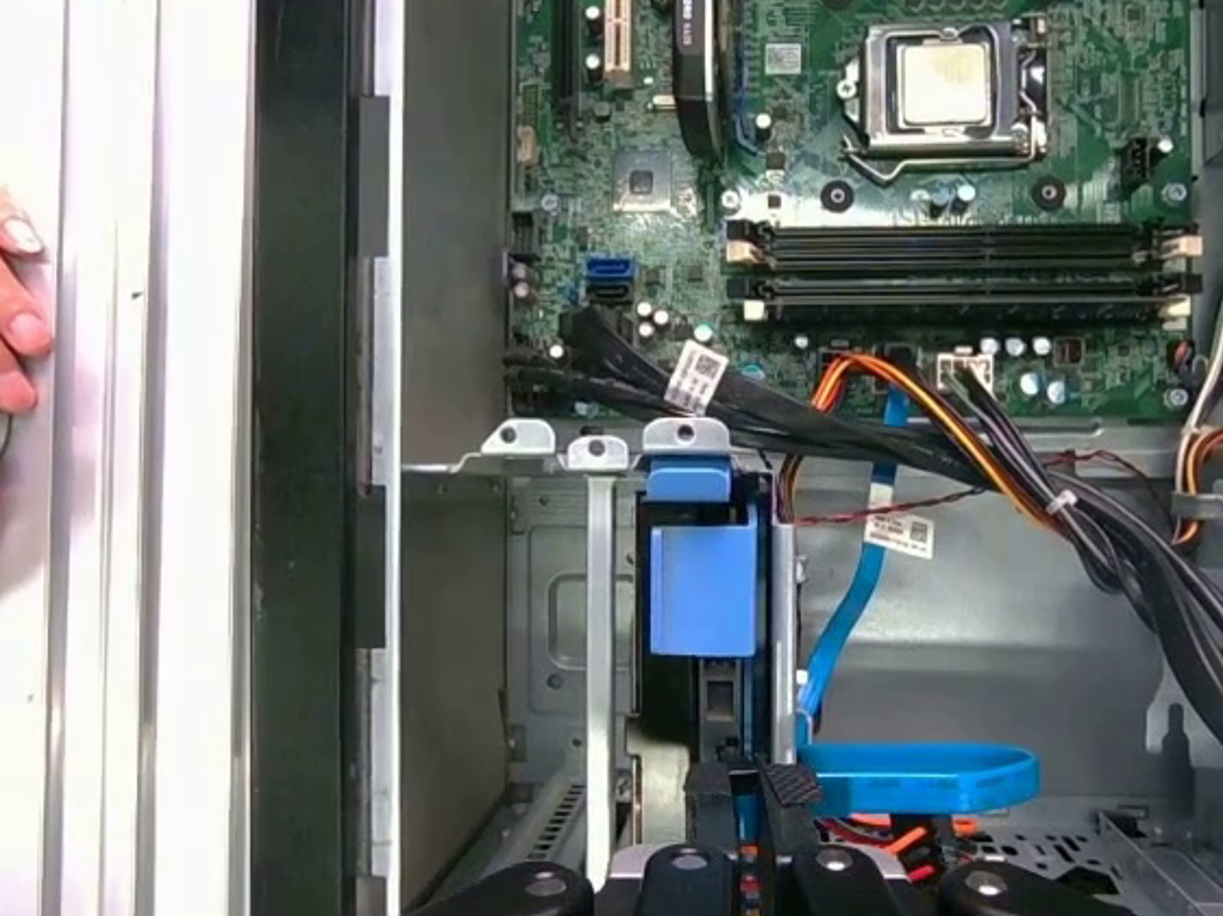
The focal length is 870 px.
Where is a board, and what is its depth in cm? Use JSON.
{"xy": [1119, 35], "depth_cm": 31.0}
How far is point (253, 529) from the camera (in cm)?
16.5
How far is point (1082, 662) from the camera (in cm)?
32.5
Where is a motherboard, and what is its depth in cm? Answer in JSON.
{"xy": [799, 151], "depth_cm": 31.8}
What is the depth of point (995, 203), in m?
0.312
